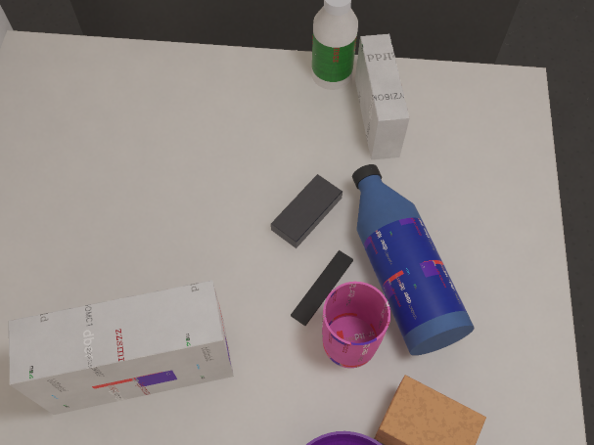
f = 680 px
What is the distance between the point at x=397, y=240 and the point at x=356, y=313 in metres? 0.09 m
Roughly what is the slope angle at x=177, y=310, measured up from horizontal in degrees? 0°
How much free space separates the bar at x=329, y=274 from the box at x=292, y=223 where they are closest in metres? 0.04 m
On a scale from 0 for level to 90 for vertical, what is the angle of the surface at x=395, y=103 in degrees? 0°
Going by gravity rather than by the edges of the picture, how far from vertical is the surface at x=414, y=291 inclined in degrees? 65°
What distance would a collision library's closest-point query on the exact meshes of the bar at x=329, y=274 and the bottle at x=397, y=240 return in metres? 0.02 m
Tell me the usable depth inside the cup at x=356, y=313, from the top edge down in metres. 0.08 m
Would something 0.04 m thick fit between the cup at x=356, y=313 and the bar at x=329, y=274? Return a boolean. False
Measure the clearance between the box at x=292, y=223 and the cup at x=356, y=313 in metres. 0.09 m
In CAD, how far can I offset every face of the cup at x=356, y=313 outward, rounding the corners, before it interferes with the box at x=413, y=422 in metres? 0.03 m
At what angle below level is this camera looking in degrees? 63°
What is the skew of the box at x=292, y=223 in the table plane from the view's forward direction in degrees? 39°
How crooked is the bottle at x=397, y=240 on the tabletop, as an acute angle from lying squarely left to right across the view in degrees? 71°
